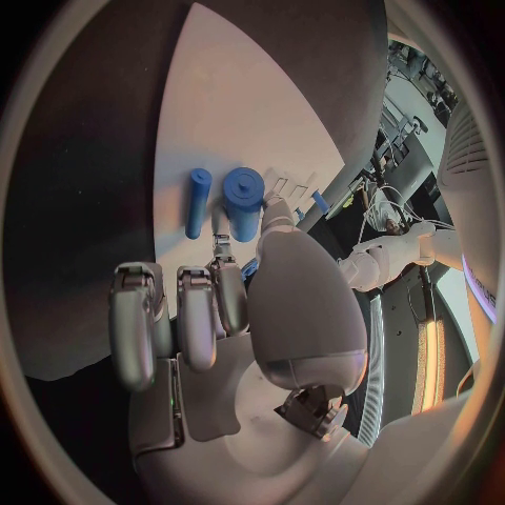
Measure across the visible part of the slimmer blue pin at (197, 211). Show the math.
Real size ≈ 4.9 cm
Edge pixels: (195, 239), (202, 168)
Size in the image = √((202 - 195)² + (239 - 168)²) = 71 px
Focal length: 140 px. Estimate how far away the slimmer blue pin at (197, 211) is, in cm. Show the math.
Depth = focal length × real size / size in the image = 140 × 4.9 / 71 = 9.7 cm
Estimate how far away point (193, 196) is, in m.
0.086
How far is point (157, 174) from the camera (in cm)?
7.0
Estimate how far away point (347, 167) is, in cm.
32.6
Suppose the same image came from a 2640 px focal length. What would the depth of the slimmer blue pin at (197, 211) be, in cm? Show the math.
Depth = focal length × real size / size in the image = 2640 × 4.9 / 71 = 182.2 cm
